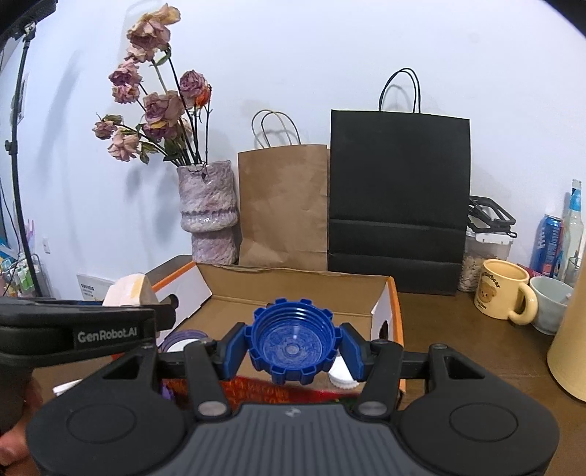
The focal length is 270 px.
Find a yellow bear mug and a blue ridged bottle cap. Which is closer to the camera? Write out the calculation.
Yellow bear mug: pixel (503, 291), depth ≈ 34.4 cm
Blue ridged bottle cap: pixel (293, 339), depth ≈ 14.1 cm
Comparison: 14.1 < 34.4
Answer: blue ridged bottle cap
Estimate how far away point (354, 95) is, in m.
0.479
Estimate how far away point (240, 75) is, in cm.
52.3
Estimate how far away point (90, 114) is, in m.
0.681
